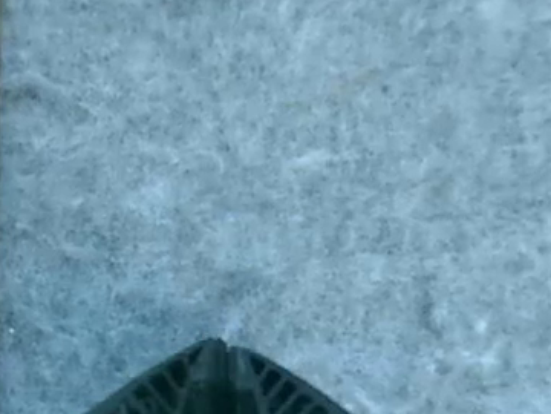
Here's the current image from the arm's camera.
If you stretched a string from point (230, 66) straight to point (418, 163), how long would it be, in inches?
2
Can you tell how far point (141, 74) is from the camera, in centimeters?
15
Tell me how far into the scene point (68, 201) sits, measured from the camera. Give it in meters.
0.15
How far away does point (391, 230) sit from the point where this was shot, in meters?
0.14
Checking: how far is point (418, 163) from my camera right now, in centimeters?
14
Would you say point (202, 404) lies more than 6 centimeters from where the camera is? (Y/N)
Y
